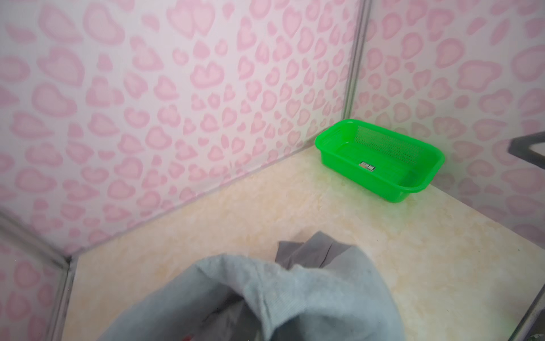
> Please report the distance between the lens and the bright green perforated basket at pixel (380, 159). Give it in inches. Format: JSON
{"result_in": 30.2}
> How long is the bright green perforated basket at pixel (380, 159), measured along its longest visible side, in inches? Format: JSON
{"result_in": 14.9}
